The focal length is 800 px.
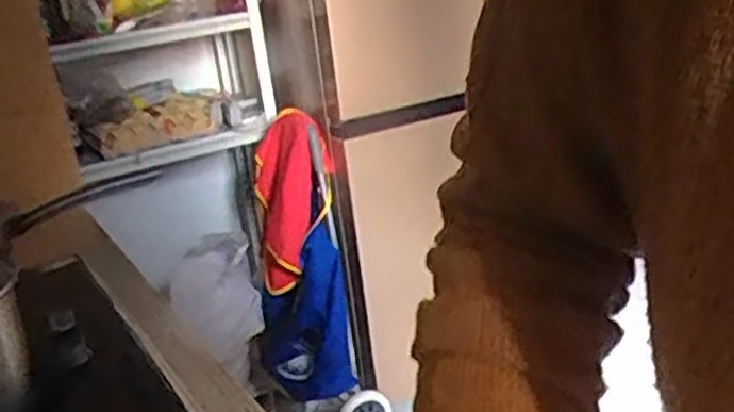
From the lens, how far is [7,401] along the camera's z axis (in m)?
0.708

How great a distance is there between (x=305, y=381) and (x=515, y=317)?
1516mm

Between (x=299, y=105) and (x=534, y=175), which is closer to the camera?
(x=534, y=175)

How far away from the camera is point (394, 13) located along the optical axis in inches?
66.56

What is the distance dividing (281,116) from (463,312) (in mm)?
1443

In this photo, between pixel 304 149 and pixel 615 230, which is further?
pixel 304 149

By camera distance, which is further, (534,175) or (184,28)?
(184,28)

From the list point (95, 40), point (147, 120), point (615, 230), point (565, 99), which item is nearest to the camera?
point (565, 99)

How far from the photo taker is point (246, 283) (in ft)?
6.169

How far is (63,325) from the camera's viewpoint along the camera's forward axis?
100.6 cm

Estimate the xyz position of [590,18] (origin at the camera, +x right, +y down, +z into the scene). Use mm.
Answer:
(71, -60, 254)

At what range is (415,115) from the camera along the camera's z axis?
1.739 metres

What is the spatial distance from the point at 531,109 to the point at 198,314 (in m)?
1.550

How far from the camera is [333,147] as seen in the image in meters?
1.659

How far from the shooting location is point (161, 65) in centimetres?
169.1

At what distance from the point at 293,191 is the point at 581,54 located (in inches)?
54.64

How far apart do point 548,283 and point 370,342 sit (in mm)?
1523

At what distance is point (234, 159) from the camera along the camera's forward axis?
2030mm

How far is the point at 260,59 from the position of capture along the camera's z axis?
171.0 cm

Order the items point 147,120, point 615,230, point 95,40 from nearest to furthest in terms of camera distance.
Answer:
point 615,230, point 95,40, point 147,120

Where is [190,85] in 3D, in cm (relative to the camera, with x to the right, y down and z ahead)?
(-38.3, -26.2, 172.8)

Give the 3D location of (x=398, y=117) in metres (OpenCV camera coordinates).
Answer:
(0.068, -0.191, 1.721)
